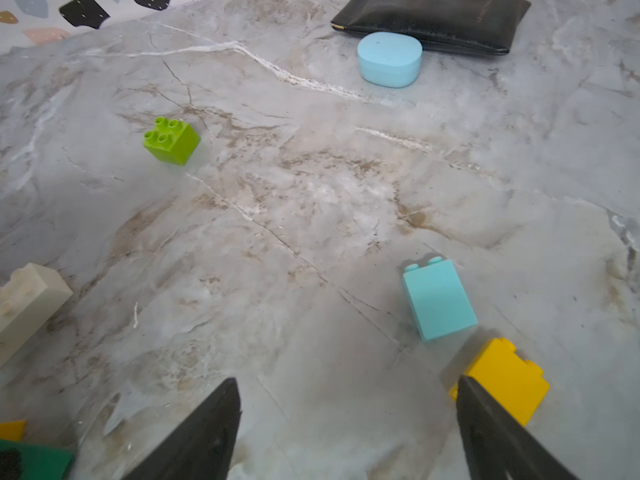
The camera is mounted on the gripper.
[request] If y counts upward from the bottom of the image, does min(y of the yellow brick at [507, 383], y of the light blue brick at [438, 299]) equal the y of the yellow brick at [507, 383]?
[reply] yes
[request] Suppose a hand presses on the camera-view right side of the yellow brick at [507, 383] and shoves it sideways; will the yellow brick at [507, 383] go away from the gripper or toward the gripper?
[reply] toward the gripper
[request] Measuring distance in pixels from the image's bottom edge, which of the light blue brick at [438, 299] or the yellow brick at [507, 383] is farther?
[reply] the light blue brick
